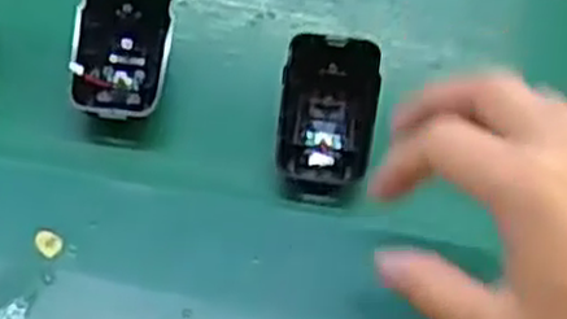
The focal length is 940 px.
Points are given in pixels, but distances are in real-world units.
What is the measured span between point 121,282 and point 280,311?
0.071 meters

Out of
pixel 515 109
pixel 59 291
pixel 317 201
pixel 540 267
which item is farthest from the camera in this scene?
pixel 317 201

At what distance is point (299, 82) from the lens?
447 mm

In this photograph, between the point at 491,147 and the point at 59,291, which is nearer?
the point at 491,147

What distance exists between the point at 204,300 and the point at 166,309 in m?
0.017

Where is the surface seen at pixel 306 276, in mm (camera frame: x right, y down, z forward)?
(10, 52, 417)

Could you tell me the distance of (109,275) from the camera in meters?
0.411

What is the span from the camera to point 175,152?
1.531 ft

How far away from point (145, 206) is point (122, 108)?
0.050m

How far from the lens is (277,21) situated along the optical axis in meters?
0.513

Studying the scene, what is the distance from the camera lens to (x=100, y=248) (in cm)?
41.8

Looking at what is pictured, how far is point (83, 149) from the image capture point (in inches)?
18.08

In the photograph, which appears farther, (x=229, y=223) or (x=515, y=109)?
(x=229, y=223)

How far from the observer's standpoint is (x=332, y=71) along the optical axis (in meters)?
0.449

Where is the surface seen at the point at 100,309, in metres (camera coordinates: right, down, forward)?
(-0.078, 0.064, 0.400)

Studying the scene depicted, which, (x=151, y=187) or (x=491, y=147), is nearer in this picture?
(x=491, y=147)

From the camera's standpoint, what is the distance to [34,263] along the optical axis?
411mm

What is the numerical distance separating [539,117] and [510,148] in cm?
1.7

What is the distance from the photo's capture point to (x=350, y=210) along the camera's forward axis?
1.456ft

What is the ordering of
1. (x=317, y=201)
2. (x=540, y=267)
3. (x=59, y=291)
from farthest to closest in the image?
(x=317, y=201)
(x=59, y=291)
(x=540, y=267)

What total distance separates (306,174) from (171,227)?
6.9 centimetres

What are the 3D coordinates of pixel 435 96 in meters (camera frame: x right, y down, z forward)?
(0.058, -0.024, 0.359)
